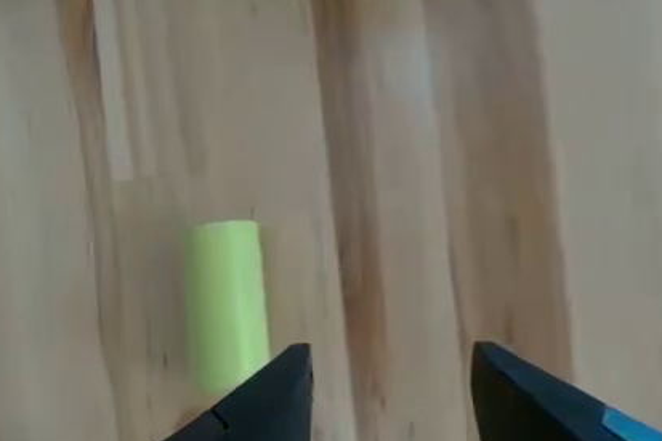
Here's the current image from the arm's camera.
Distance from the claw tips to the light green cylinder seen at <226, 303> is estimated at 9.1 centimetres.
